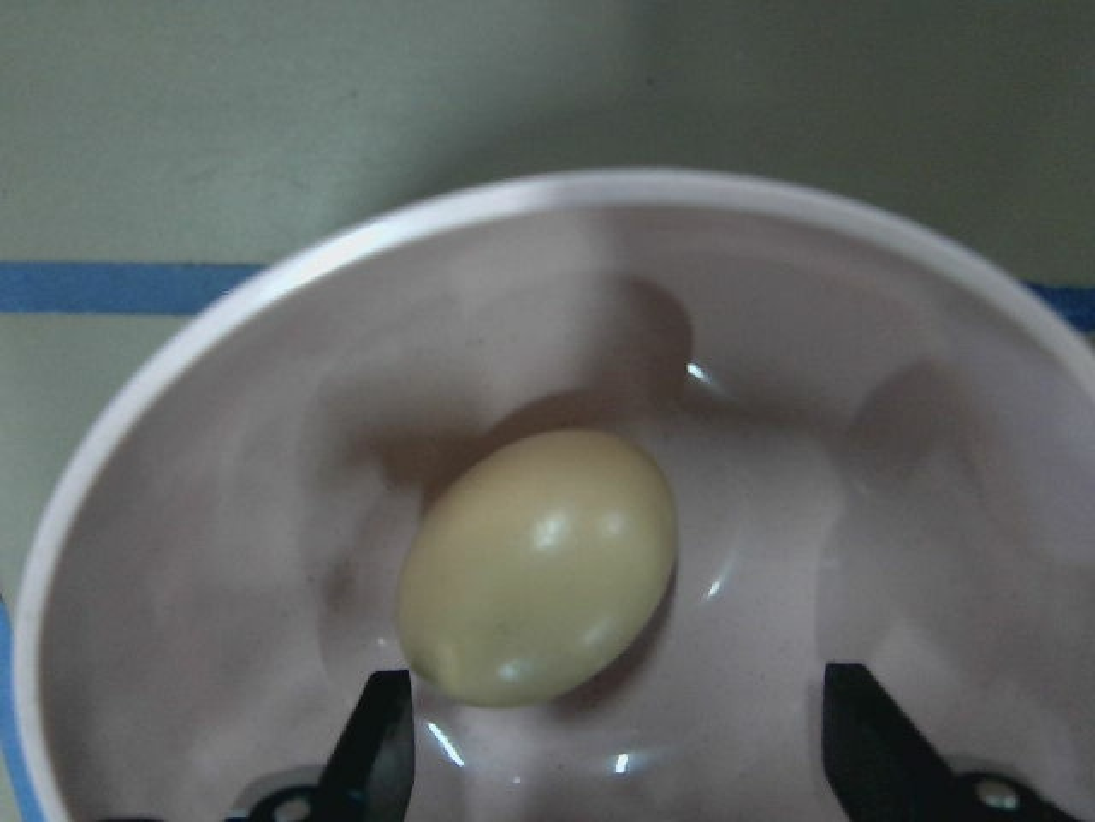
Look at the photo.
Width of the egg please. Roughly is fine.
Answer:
0.05 m.
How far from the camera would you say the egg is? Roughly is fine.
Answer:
0.13 m.
